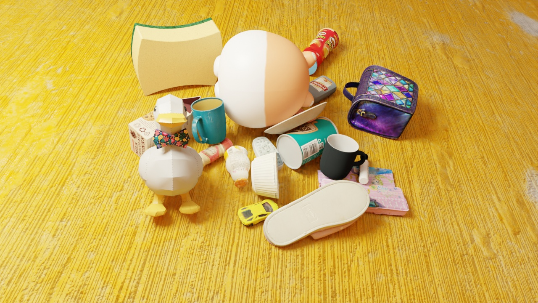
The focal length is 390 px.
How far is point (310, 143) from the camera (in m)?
1.011
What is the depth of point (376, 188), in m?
1.023
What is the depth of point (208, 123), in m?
0.947
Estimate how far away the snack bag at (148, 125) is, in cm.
101.0
